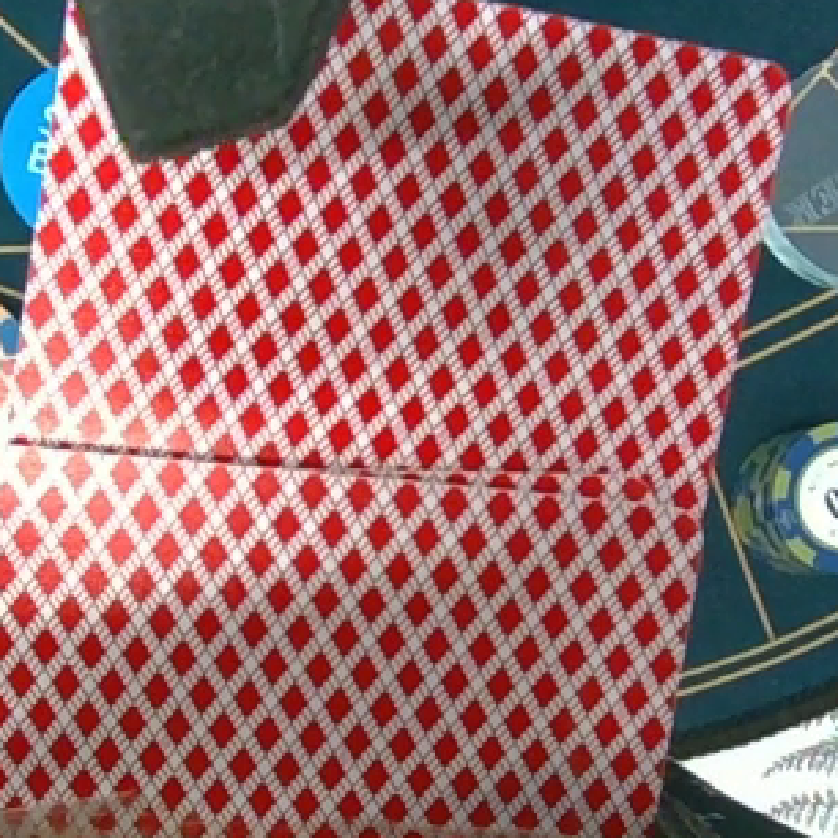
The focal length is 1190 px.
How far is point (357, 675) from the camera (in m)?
0.104
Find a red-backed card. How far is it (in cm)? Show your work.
Pixel: (423, 286)
Edges: (49, 197), (755, 261)
Size in the image = sqrt((755 - 49)**2 + (261 - 197)**2) = 709 px
Actual size ~ 6.1 cm
Depth = focal length * actual size / size in the image = 1190 * 6.1 / 709 = 10.2 cm
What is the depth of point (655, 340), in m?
0.104
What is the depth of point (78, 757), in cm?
10.4
